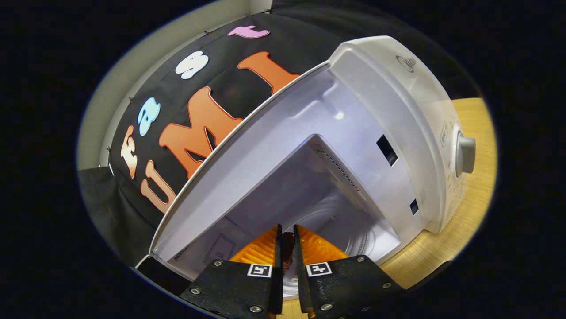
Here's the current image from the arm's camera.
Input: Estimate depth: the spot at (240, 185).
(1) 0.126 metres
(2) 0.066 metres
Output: 2
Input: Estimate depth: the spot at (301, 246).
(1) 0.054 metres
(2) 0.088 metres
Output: 2
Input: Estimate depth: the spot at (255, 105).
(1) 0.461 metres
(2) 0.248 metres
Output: 1
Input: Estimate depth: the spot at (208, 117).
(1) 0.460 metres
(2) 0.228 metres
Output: 1
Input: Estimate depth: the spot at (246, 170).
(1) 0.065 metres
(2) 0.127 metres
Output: 1
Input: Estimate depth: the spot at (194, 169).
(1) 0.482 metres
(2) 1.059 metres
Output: 1
